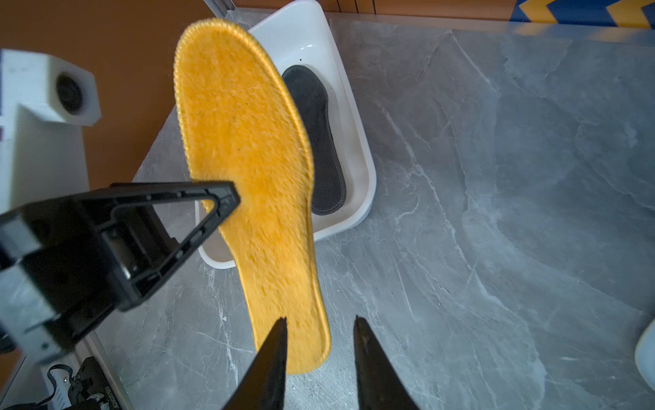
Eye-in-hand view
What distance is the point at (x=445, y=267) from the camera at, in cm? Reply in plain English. From the lens, the point at (x=445, y=267) is about 25.9 cm away.
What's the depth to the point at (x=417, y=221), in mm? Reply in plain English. The point at (x=417, y=221) is at a depth of 283 mm.
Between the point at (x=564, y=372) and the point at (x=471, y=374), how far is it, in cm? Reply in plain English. Measured point to point, the point at (x=471, y=374) and the point at (x=564, y=372) are 7.4 cm apart.
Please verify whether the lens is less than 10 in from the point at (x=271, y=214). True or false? true
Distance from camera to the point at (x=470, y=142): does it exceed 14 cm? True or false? true
